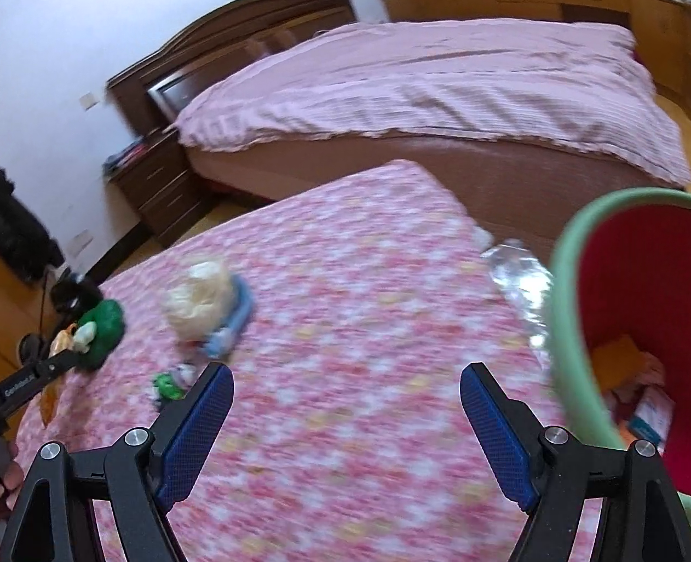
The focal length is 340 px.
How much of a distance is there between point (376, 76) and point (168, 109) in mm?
1296

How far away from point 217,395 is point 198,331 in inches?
6.05

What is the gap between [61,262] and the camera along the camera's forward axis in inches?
48.31

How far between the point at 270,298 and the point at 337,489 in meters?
0.161

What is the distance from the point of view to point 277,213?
362 mm

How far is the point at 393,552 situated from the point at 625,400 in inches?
13.75

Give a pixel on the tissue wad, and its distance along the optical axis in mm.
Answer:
[197, 298], 238 mm

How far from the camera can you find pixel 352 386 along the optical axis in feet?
0.634

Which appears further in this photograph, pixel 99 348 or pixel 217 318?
pixel 99 348

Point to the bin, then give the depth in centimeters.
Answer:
[570, 338], 14.5 centimeters

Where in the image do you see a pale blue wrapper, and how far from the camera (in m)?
(236, 320), 0.251 m

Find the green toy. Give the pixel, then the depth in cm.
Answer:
(102, 331), 29.5 cm

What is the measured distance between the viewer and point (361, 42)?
5.333 feet

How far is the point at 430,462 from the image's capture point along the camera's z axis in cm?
14.8

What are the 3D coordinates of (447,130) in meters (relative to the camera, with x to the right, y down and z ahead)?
(0.205, -0.303, 0.615)

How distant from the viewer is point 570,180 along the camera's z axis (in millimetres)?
480

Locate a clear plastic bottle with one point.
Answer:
(519,279)

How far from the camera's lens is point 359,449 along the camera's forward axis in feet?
0.541

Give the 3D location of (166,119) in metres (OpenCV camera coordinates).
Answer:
(-1.031, -0.920, 1.591)

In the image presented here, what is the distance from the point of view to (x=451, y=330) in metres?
0.194

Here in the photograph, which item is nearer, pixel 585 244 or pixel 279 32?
pixel 585 244
